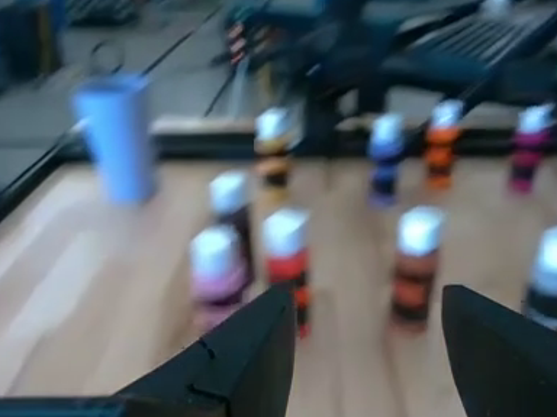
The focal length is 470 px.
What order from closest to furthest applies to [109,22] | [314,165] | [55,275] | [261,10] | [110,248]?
[55,275]
[110,248]
[314,165]
[261,10]
[109,22]

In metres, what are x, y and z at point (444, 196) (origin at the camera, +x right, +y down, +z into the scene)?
(0.202, -0.015, 0.554)

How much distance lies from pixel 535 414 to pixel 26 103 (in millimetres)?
4179

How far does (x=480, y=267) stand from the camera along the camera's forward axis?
16.94 inches

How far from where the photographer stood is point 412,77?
2.805ft

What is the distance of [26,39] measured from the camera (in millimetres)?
3992

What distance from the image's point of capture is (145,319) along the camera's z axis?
0.396m

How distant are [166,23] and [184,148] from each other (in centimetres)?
521.9

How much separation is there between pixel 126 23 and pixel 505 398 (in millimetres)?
5936

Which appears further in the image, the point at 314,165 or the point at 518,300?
the point at 314,165

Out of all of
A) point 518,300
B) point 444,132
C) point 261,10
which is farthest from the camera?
point 261,10

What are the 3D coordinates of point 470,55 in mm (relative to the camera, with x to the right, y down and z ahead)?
(327, -260, 773)

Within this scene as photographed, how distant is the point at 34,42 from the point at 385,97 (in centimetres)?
395.5

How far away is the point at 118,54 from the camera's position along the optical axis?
4611 millimetres

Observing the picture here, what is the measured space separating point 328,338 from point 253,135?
0.407 metres

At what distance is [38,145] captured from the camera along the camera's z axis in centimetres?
301.5

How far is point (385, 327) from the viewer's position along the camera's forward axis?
368 mm

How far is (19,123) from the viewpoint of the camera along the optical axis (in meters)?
3.342

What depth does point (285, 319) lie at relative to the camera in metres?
0.088

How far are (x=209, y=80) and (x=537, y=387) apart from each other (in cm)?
412.7

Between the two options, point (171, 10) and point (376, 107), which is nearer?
point (376, 107)

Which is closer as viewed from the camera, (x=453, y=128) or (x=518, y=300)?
(x=518, y=300)

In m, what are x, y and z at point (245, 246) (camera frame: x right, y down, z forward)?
(-0.027, 0.033, 0.408)
